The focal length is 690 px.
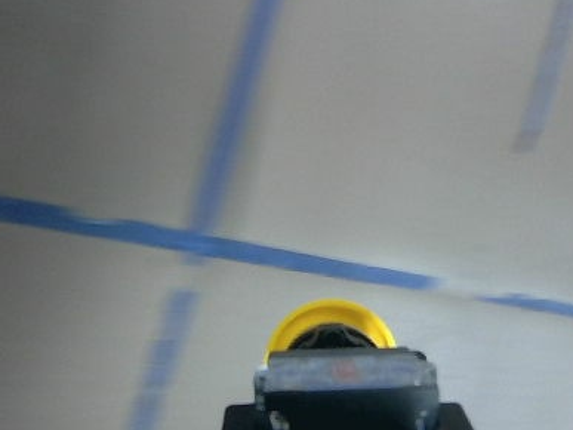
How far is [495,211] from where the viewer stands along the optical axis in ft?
1.559

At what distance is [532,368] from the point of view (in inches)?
21.34

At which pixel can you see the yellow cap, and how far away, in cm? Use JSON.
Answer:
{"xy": [330, 325], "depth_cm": 18.9}

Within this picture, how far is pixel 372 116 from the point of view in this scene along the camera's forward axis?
38.4cm

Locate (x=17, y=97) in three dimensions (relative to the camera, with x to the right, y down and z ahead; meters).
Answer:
(-0.103, -0.045, 0.262)

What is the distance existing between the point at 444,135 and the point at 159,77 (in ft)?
0.660

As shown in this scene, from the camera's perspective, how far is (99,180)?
0.288 m

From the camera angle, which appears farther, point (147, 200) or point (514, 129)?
point (514, 129)

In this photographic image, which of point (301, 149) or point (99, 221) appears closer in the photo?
point (99, 221)

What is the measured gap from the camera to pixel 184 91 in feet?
1.006

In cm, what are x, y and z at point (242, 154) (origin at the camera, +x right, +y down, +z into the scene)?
(-2.2, -2.9, 33.2)

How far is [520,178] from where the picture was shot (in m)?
0.487

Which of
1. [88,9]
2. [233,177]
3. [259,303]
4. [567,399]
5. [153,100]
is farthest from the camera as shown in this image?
[567,399]

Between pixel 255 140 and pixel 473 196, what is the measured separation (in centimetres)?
18.6

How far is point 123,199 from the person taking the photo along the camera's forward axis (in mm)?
297

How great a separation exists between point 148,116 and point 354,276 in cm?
16.0

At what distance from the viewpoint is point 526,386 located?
21.32 inches

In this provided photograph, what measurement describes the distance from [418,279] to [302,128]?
0.456 feet
